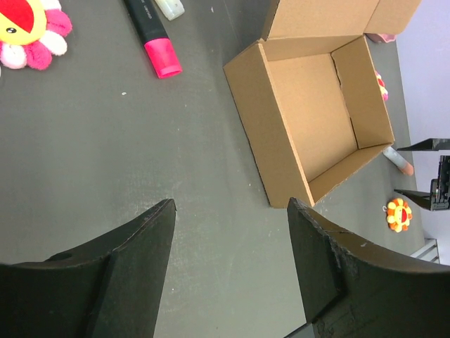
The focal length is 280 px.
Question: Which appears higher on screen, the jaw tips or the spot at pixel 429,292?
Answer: the jaw tips

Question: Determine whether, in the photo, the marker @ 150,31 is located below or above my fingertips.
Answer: above

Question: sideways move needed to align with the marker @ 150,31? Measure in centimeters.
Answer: 7 centimeters to the left

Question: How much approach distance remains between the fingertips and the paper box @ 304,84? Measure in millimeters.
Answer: 286 millimeters

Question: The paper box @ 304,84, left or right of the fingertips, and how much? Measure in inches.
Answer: 4 inches to the right

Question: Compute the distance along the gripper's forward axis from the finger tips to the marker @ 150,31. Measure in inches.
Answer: 7 inches

